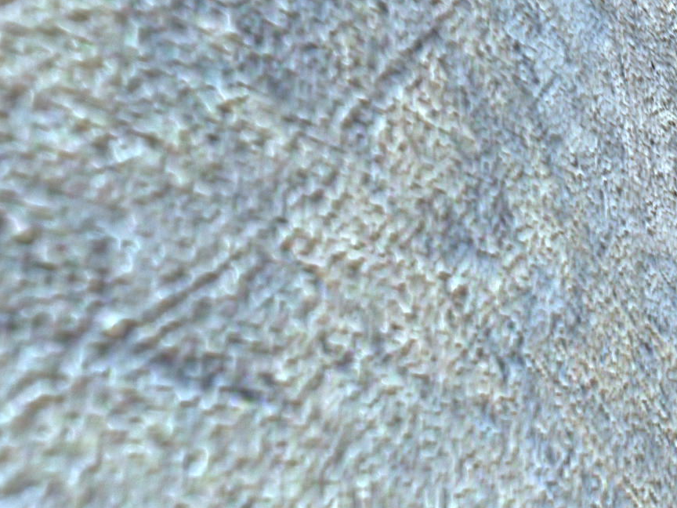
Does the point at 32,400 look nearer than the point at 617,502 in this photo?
Yes

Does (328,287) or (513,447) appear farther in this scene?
(513,447)

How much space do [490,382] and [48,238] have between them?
8.6 inches

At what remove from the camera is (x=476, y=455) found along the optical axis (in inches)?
12.8

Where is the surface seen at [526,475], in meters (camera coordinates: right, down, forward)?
(0.10, 0.11, 0.34)

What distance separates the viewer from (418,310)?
0.33m

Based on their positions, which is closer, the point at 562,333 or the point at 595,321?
the point at 562,333

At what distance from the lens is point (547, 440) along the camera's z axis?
1.19ft

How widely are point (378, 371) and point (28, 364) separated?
0.47 ft

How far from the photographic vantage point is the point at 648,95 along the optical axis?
1.80ft

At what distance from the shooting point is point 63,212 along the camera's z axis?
232 mm

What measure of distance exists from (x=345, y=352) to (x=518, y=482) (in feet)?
0.41

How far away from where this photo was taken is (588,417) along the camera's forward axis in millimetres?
391

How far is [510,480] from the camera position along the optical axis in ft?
1.10

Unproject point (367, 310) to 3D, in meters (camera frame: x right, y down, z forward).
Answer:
(0.01, 0.03, 0.30)

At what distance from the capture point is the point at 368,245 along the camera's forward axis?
1.04 feet

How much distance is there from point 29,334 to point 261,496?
0.32 feet

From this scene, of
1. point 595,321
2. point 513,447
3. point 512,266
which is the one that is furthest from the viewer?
point 595,321

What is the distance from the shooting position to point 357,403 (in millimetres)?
287

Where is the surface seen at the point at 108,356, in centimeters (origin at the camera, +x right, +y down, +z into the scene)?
(-8, 3, 23)

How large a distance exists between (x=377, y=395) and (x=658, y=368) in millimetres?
259

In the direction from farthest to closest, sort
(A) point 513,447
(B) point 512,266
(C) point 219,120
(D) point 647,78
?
(D) point 647,78
(B) point 512,266
(A) point 513,447
(C) point 219,120

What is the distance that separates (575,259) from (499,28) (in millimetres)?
146
